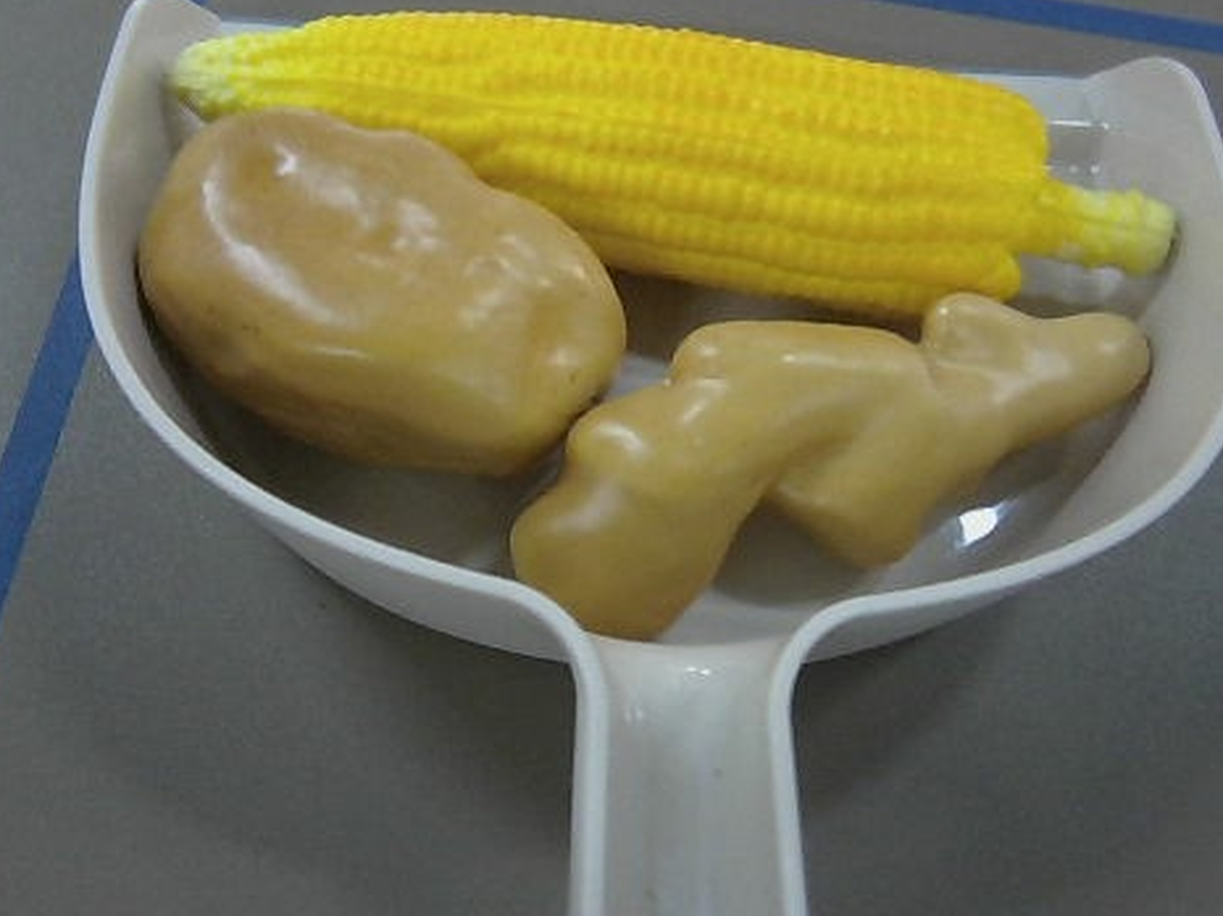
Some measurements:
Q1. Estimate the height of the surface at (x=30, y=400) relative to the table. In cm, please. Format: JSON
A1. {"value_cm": 0.0}

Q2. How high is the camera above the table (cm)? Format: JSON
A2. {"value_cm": 23.4}

